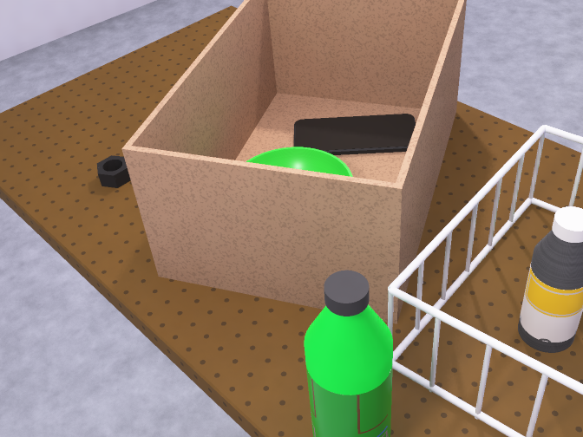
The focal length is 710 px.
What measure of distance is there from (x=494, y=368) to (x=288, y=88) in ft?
1.706

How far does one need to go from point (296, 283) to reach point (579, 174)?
318mm

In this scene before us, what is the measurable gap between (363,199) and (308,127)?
35.4cm

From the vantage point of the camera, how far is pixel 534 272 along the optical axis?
61.1cm

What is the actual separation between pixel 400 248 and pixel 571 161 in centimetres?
34.7

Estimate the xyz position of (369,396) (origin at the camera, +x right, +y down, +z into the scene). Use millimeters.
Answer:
(55, 127, 506)

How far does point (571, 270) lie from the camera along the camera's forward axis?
585 millimetres

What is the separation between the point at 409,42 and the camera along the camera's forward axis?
903mm

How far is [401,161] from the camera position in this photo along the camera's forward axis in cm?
87.9

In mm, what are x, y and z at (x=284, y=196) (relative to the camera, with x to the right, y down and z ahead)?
(-6, -20, 627)

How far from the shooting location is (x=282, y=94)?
101.8 centimetres

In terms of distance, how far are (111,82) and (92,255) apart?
38.4cm

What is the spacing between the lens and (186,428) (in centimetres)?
158.9

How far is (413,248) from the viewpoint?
0.724m

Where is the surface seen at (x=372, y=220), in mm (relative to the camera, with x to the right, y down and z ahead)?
(70, 2, 612)

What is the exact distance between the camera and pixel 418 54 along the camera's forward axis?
2.987ft

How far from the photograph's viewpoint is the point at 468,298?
0.709 metres

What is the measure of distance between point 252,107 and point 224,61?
4.62 inches
